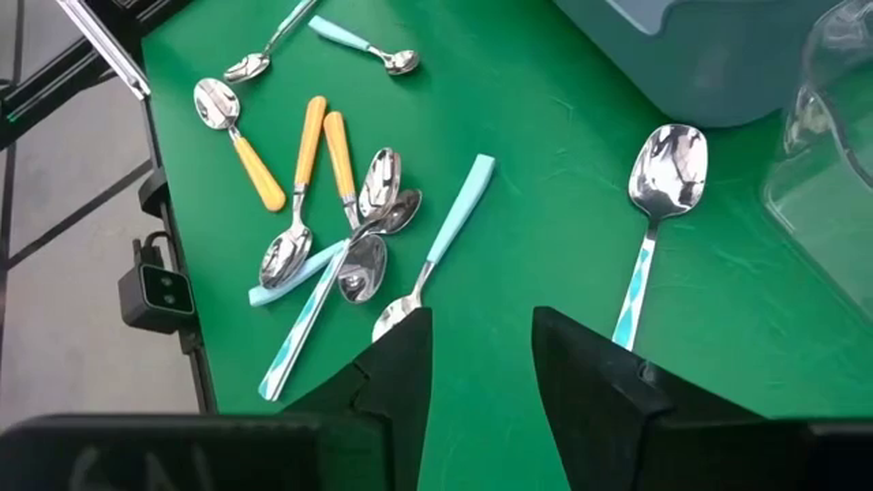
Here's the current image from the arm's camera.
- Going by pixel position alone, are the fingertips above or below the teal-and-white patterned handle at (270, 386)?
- above
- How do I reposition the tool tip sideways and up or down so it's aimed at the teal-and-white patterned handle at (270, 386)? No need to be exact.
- left 13 cm; down 14 cm
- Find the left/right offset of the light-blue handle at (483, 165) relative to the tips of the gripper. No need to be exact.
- right 2 cm
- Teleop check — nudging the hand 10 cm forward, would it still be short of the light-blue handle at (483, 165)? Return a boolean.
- true
